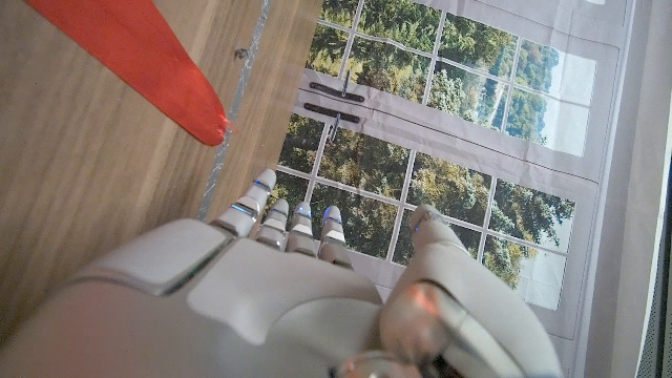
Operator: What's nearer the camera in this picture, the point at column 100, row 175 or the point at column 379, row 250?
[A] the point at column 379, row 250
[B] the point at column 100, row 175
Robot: B
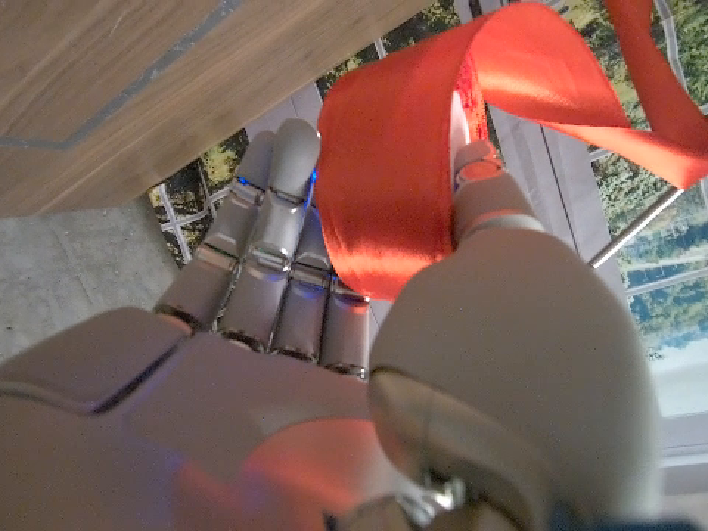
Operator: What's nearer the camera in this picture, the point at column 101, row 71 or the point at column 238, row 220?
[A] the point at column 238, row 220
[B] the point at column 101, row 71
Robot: A
